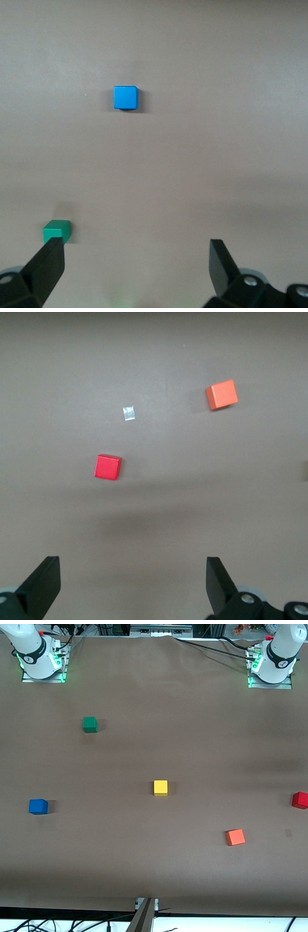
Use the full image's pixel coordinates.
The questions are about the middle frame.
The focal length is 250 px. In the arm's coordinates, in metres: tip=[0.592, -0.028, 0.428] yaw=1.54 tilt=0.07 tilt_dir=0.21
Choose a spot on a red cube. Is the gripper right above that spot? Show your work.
Red cube: at (108, 467)
Spot straight below the gripper: (142, 466)
Error right in the image ~ -0.073 m
Error up in the image ~ 0.008 m
Image right, in the arm's axes = (cos(yaw), sin(yaw)) = (cos(1.54), sin(1.54)) = (0.031, 1.000)
Image up, in the arm's axes = (-sin(yaw), cos(yaw)) = (-1.000, 0.031)
Move = error right * image right + error up * image up = -0.073 * (0.031, 1.000) + 0.008 * (-1.000, 0.031) = (-0.010, -0.073) m
Goal = tip + move = (0.592, -0.028) + (-0.010, -0.073) = (0.582, -0.101) m
Distance to move = sqrt((-0.010)**2 + (-0.073)**2) = 0.074 m
Lined up (within 0.02 m)? 0.074 >= 0.02, so no
